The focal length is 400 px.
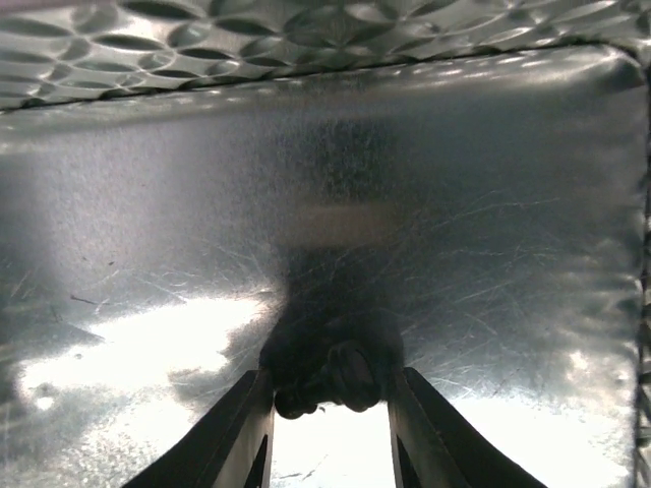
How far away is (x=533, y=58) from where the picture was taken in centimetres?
8.5

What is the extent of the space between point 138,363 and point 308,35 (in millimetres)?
85

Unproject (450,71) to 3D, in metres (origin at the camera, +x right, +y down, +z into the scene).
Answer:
(0.026, -0.038, 0.085)

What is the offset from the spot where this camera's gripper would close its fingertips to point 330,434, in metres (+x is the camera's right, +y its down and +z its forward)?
(0.000, 0.013, 0.007)

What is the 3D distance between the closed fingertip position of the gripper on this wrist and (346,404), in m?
0.006

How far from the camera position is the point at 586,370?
98mm

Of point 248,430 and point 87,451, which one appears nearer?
point 248,430

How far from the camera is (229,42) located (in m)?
0.064

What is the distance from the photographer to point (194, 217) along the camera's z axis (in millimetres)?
91

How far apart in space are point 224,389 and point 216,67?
74mm

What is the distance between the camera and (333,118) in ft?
0.285

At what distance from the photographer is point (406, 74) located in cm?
8.6

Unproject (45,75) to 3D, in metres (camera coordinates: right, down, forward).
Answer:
(-0.051, -0.031, 0.070)

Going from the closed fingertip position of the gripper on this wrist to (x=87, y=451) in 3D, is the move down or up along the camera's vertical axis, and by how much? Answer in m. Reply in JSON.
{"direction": "down", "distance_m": 0.019}

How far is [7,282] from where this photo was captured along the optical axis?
0.095 m

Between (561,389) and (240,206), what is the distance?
3.57 inches

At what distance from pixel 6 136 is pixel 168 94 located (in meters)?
0.039

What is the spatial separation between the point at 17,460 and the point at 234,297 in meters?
0.075

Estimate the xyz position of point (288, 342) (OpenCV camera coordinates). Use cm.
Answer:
(-1.0, 2.3, 9.7)

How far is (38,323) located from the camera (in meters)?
0.097

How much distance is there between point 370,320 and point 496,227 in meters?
0.036

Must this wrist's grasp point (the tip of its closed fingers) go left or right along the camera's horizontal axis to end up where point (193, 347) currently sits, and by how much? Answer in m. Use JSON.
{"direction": "left", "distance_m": 0.034}

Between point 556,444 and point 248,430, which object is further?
point 556,444

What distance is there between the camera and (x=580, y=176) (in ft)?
0.296

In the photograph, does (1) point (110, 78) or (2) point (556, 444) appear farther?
(2) point (556, 444)
